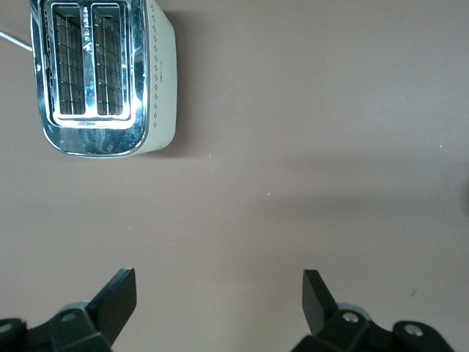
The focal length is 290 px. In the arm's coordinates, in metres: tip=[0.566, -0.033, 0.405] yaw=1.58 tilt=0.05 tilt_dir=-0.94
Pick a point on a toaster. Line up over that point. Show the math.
Toaster: at (105, 54)
Spot straight below the gripper: (239, 186)
Error right in the image ≈ -0.183 m
Error up in the image ≈ 0.214 m
Image right, in the arm's axes = (cos(yaw), sin(yaw)) = (cos(1.58), sin(1.58)) = (-0.009, 1.000)
Image up, in the arm's axes = (-sin(yaw), cos(yaw)) = (-1.000, -0.009)
Move = error right * image right + error up * image up = -0.183 * (-0.009, 1.000) + 0.214 * (-1.000, -0.009) = (-0.212, -0.185) m
Target = tip + move = (0.566, -0.033) + (-0.212, -0.185) = (0.354, -0.218) m
Length of the move = sqrt((-0.212)^2 + (-0.185)^2) = 0.281 m
Lined up already (within 0.02 m)? 0.281 >= 0.02, so no
